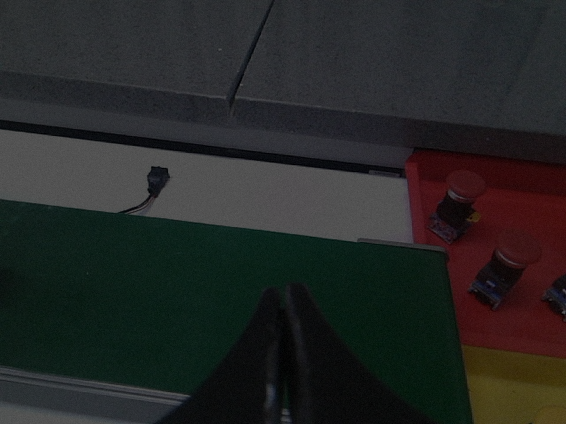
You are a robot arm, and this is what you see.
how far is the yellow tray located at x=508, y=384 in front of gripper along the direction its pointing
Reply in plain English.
Counting only the direction the gripper points, the yellow tray located at x=508, y=384 is ahead of the jaw tips by 19.4 centimeters.
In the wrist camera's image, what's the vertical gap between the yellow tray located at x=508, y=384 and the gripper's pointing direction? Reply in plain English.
The gripper's vertical error to the yellow tray located at x=508, y=384, expressed in its own frame, is 20.1 centimeters down.
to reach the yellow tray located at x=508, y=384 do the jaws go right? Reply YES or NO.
YES
